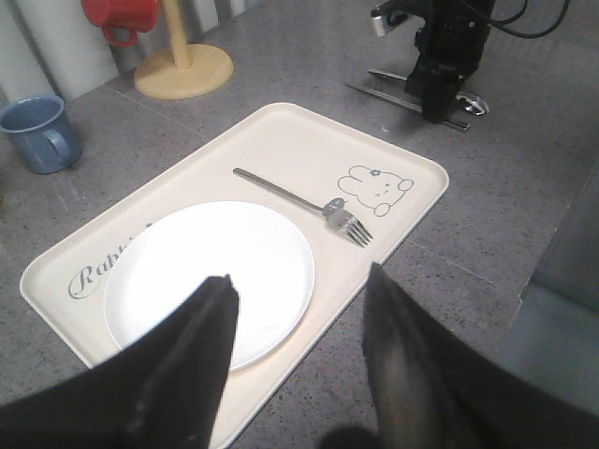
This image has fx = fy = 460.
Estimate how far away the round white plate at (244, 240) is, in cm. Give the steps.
Actual size ≈ 17.9 cm
Edge pixels: (117, 261), (309, 300)
Size in the image = √((309 - 117)² + (300 - 261)²) = 196 px
Distance = focal length · actual size / size in the image = 460 · 17.9 / 196 = 42.0 cm
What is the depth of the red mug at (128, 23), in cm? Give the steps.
Actual size ≈ 7.5 cm
Edge pixels: (92, 23), (154, 23)
Size in the image = 154 - 92 = 62 px
Distance = focal length · actual size / size in the image = 460 · 7.5 / 62 = 55.6 cm
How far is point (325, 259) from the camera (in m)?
0.434
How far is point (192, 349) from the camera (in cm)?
8.7
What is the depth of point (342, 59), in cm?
71.1
